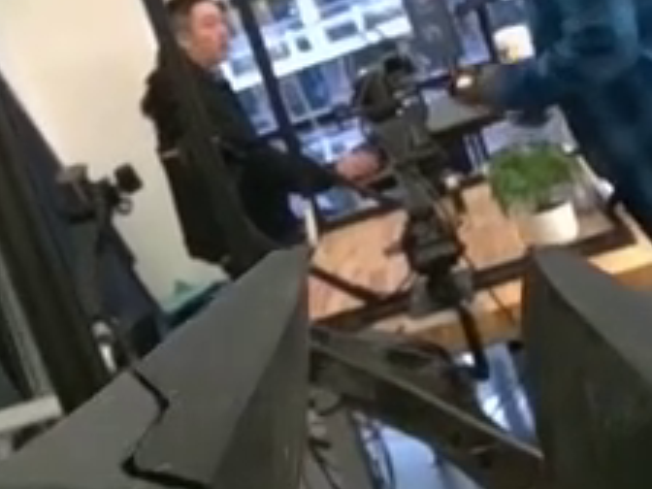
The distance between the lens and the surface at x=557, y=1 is six feet.
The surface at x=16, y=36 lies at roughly sixteen feet from the camera.
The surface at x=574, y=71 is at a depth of six feet.
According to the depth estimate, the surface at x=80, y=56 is sixteen feet from the camera.
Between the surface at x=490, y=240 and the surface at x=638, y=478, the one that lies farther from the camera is the surface at x=490, y=240.
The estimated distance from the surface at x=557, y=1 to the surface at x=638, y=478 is six feet.
